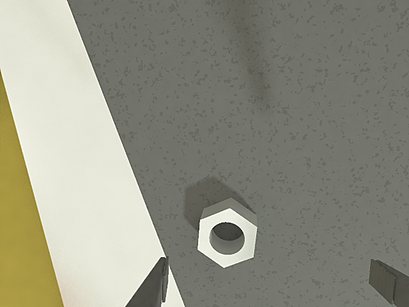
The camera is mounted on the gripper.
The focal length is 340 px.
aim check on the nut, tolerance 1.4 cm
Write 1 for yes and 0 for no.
0
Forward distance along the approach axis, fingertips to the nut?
Along the tool axis, the nut sits beyond the tool tip by 8.4 cm.
